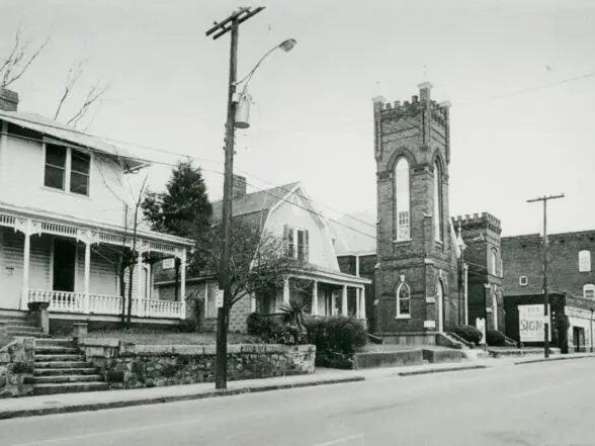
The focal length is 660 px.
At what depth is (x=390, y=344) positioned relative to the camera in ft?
122

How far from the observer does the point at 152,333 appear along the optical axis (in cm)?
2097

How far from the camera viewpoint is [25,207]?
64.9 feet

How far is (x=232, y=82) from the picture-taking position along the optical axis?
17.5m

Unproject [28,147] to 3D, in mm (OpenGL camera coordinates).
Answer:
(-9061, 2560, -22064)

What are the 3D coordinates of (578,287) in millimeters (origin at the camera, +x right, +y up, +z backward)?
(26332, -6078, -63036)

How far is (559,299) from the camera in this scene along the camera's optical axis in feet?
164

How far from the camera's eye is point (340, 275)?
33.7 metres

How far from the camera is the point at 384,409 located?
12182mm

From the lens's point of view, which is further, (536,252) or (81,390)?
(536,252)

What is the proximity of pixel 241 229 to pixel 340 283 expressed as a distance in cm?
870

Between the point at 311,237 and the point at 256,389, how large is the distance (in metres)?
18.8

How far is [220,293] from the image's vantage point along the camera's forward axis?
1648cm

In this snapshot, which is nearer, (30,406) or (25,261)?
(30,406)

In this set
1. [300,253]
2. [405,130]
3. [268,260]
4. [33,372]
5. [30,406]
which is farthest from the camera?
[405,130]

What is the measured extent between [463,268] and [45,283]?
27.9m

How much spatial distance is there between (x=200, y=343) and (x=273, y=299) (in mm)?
12112

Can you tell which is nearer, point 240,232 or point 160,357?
point 160,357

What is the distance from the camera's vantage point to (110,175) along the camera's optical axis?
985 inches

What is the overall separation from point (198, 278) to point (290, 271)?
5299mm

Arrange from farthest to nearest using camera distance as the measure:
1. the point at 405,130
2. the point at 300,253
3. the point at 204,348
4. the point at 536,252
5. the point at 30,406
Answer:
1. the point at 536,252
2. the point at 405,130
3. the point at 300,253
4. the point at 204,348
5. the point at 30,406

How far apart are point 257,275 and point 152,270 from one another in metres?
4.87

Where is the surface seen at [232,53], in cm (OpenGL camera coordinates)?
(-174, 452, -1758)
